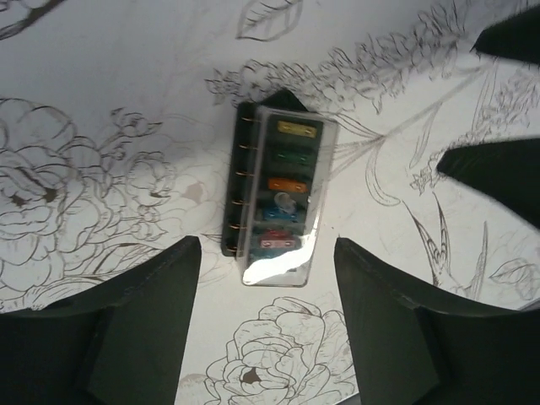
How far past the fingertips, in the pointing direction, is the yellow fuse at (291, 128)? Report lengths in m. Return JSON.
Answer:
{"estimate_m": 0.057}
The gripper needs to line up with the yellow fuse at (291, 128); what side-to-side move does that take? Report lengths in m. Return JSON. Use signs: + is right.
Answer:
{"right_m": 0.017}
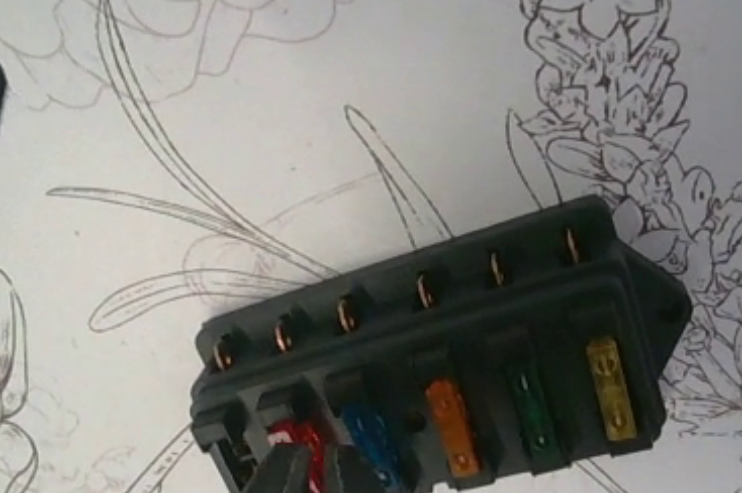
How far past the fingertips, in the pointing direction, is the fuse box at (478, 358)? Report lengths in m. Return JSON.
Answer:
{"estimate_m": 0.017}
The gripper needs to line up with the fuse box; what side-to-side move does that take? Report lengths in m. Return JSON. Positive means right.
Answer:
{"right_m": 0.035}
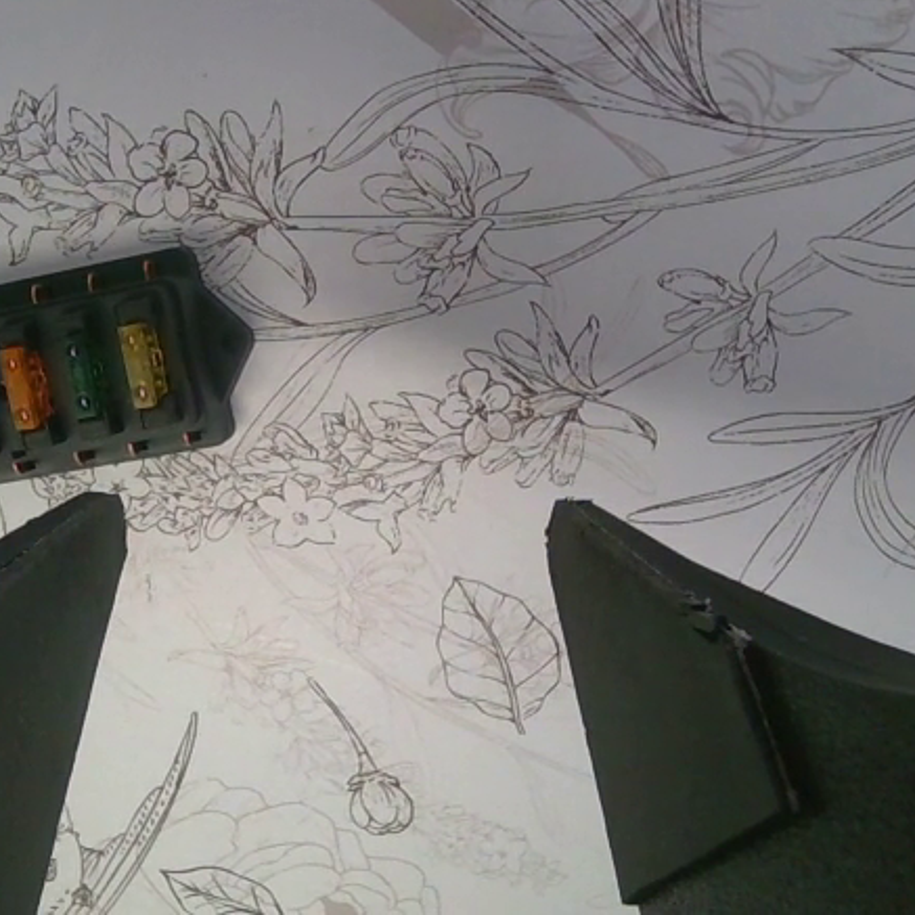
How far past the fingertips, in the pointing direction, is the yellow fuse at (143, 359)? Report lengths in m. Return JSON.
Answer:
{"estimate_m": 0.048}
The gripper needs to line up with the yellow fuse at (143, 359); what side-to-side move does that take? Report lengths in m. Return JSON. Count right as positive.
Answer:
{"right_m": -0.041}
